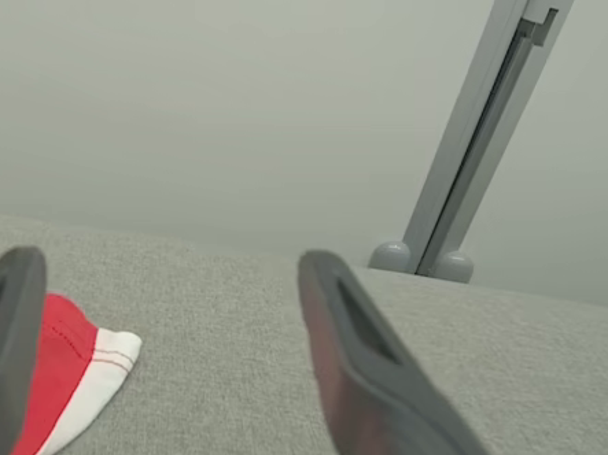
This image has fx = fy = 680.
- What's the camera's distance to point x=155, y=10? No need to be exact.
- 24in
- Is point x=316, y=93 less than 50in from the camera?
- yes
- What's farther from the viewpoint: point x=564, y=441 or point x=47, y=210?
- point x=47, y=210
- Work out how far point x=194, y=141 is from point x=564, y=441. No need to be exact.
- 18in
